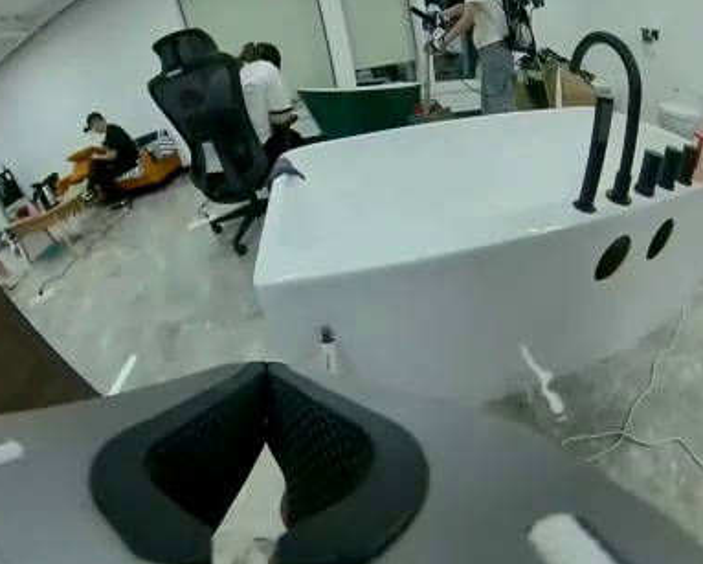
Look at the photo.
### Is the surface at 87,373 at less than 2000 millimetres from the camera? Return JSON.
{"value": true}

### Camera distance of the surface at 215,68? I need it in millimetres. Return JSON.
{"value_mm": 767}

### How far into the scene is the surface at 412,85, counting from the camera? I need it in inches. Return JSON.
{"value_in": 85.4}

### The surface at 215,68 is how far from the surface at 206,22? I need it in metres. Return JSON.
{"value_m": 2.330}

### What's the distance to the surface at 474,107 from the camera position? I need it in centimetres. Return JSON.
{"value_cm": 286.8}

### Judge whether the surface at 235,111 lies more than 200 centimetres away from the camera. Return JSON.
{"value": false}

